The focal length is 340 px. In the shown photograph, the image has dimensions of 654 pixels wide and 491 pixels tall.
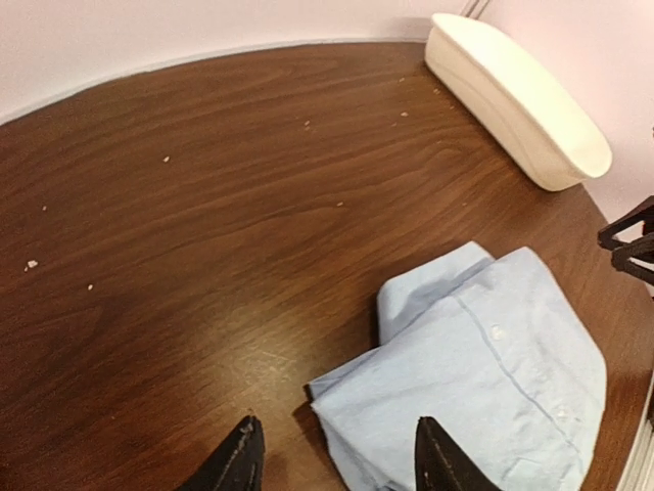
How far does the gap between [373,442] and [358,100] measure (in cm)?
35.0

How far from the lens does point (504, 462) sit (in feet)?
0.562

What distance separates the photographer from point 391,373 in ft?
0.647

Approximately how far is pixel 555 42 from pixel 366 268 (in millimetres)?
616

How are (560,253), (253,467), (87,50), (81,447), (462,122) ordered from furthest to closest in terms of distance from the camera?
(462,122), (560,253), (87,50), (81,447), (253,467)

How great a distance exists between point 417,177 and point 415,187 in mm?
16

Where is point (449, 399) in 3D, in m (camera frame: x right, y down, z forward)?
(0.071, 0.090, 0.195)

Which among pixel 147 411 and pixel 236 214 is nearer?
pixel 147 411

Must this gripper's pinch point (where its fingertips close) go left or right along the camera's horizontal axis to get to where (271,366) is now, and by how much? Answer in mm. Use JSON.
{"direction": "left", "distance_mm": 43}

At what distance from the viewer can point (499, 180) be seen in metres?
0.401

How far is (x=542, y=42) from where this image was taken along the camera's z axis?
0.501m

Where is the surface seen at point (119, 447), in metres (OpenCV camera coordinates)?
(-0.131, 0.116, 0.158)

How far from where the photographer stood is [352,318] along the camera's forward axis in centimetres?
25.0

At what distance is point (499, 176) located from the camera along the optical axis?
40.7 cm

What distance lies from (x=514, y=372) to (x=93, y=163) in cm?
37.1

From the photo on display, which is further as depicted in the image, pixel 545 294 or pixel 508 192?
pixel 508 192

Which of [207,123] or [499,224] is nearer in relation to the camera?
[207,123]

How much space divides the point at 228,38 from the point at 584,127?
0.624 meters

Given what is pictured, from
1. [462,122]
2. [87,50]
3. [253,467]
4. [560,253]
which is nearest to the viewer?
[253,467]

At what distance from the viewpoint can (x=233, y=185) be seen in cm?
26.8

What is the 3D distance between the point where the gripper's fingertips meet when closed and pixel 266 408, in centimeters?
12.6

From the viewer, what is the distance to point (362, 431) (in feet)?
0.571

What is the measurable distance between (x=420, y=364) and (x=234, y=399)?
0.119m

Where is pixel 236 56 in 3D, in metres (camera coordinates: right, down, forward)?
(-0.116, -0.235, 0.348)

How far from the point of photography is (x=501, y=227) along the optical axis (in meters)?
0.360

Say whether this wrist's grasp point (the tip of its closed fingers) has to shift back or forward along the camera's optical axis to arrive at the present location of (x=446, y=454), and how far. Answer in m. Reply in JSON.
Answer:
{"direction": "back", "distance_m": 0.024}

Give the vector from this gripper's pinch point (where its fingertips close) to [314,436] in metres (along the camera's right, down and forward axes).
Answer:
(-0.015, 0.064, 0.110)
